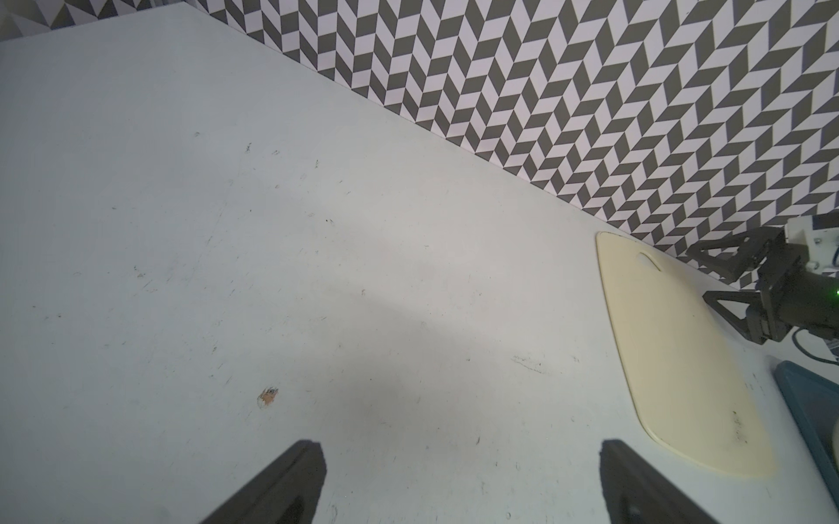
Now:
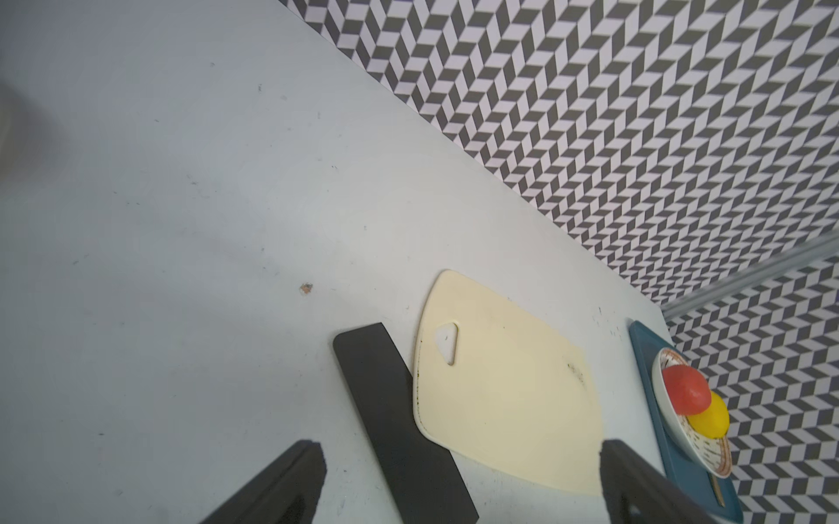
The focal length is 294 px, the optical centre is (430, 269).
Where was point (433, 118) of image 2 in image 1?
[463, 133]
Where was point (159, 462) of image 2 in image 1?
out of view
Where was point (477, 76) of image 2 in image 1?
[511, 69]
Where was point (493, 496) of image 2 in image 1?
out of view
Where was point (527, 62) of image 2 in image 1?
[577, 33]
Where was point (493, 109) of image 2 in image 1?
[538, 105]
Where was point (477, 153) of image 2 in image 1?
[525, 164]
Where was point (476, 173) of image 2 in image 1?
[525, 188]
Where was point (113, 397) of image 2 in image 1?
out of view
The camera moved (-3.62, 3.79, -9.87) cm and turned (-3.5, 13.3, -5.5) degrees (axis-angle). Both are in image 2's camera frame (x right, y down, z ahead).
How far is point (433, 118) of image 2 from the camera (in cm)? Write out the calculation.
Match in image 1: (463, 133)
Lens distortion: small, but non-square pixels can throw off triangulation
Depth: about 52.5 cm
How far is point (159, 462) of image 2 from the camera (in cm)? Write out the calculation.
Match in image 1: out of view, so can't triangulate
Depth: about 15.4 cm
